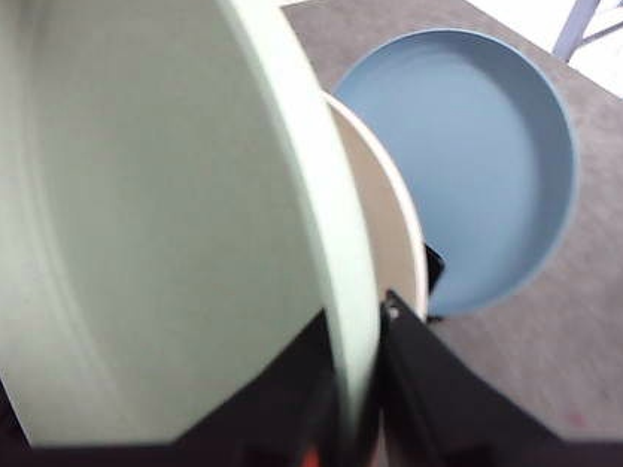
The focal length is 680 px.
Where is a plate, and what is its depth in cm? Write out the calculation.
Position in the image: (471, 124)
Opposite edges: (420, 33), (527, 279)
Apparent size = √((527 − 420)² + (279 − 33)²) = 268 px
Physical size ≈ 19.3 cm
Depth = focal length × physical size / apparent size = 680 × 19.3 / 268 = 49.0 cm
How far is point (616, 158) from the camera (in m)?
0.762
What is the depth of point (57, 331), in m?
0.231
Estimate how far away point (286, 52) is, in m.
0.101
